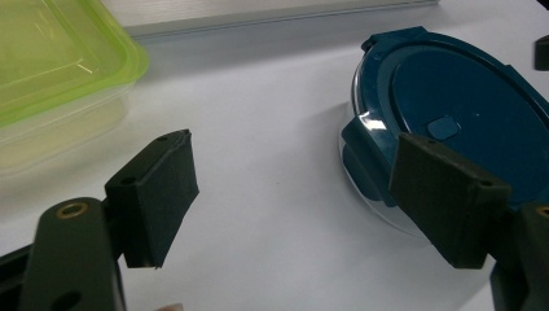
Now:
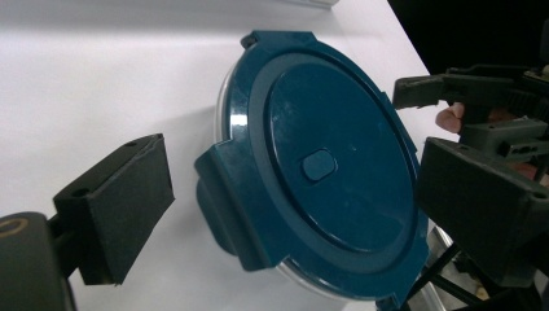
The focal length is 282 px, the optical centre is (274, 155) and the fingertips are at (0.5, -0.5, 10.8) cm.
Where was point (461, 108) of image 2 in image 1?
out of view
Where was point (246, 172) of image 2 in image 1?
[382, 133]
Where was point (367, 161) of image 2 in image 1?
[493, 124]
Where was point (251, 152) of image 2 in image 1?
[384, 120]
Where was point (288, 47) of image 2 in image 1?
[401, 42]
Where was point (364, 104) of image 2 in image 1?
[484, 76]
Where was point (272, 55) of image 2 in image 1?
[389, 50]
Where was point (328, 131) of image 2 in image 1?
[448, 100]
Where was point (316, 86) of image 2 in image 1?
[433, 65]
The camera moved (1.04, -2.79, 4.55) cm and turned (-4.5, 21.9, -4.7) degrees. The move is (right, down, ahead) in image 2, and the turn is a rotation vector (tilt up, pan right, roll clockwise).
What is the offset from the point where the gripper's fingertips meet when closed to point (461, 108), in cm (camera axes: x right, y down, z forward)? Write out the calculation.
In image 1: out of view, so can't triangulate
Depth by eye: about 23.4 cm
Right of the camera: about 15.7 cm
Down from the camera: about -4.0 cm
Offset = (right, down, depth) - fingertips = (15.7, -4.0, 23.4) - (0.5, -0.5, 10.8) = (15.2, -3.5, 12.6) cm
If I closed now, would that point be between the fingertips? no
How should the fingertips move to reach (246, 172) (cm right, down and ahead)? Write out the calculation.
In image 1: (382, 133)
Lens distortion: small
With the camera's turn undone = (382, 133) rotated by (4.5, -21.9, 4.7) degrees = (272, 117)
Shift in y = 117 - 172 = -55 px
Pixels from centre = 117 - 155 = -38 px
Depth = (focal length * move down - pixels from centre * move ahead) / shift = (282 * (-2.79) - (-38) * 4.55) / (-55) = (-786.78 - (-172.9)) / (-55) = -613.88 / (-55) = 11.2 cm
Right of the camera = (x - centre x) * depth / focal length = (246 - 274) * 11.2 / 282 = -1.1 cm
Down from the camera = (y - centre y) * depth / focal length = (172 - 155) * 11.2 / 282 = 0.7 cm
Offset = (right, down, depth) - fingertips = (-1.1, 0.7, 11.2) - (0.5, -0.5, 10.8) = (-1.6, 1.2, 0.4) cm
If I closed now, would that point be between the fingertips? maybe
